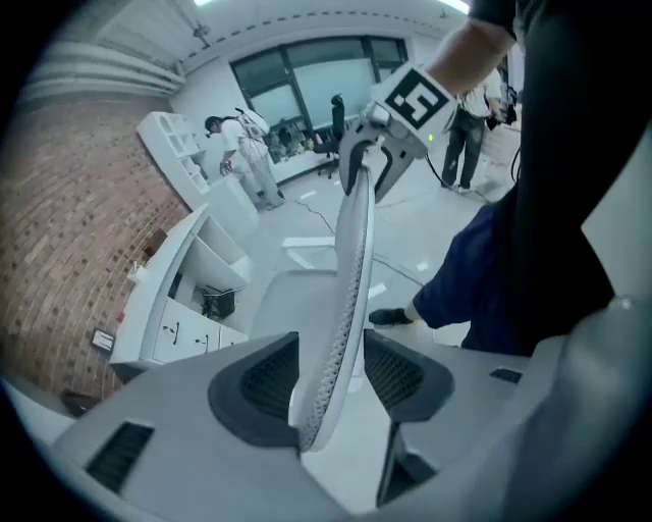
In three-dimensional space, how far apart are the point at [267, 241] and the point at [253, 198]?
~4.3 ft.
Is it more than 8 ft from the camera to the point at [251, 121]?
No.
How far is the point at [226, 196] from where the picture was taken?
~5.0 ft.
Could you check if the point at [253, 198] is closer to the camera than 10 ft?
Yes.
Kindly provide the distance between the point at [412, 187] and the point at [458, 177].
~2.0 ft.
